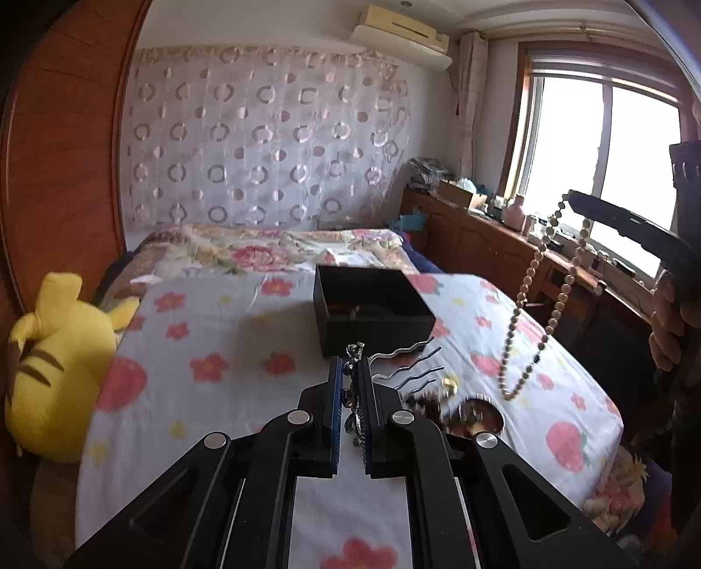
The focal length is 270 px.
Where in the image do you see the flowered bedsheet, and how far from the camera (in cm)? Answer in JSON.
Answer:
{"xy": [210, 315], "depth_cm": 32.7}

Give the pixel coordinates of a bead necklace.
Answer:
(532, 272)

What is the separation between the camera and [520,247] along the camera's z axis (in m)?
1.301

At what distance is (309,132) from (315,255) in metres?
1.219

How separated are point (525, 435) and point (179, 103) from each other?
2353mm

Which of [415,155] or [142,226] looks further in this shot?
[415,155]

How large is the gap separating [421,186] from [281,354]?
88.07 inches

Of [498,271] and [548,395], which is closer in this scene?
[548,395]

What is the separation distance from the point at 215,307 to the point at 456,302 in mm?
399

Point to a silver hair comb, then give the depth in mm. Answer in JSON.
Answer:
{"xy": [405, 368], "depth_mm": 304}

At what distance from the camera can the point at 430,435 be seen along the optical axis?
0.068 meters

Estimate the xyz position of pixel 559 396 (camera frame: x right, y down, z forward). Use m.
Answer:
(0.298, 0.141, 0.278)

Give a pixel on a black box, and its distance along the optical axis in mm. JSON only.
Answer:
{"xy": [373, 326], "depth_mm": 283}

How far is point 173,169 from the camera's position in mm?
1523

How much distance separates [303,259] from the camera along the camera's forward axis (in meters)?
1.165

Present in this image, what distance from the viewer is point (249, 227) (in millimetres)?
2014

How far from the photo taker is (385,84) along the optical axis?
1694 mm

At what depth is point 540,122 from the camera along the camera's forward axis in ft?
4.496

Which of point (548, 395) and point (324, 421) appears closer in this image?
point (324, 421)

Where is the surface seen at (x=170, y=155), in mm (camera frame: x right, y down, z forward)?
(-1327, -1053, 1456)

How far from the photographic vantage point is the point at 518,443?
0.709 feet
